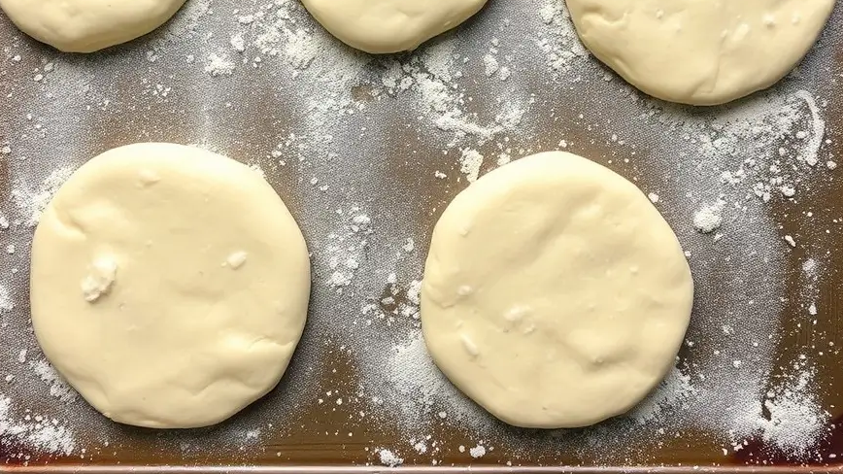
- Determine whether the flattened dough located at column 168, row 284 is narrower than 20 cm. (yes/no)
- yes
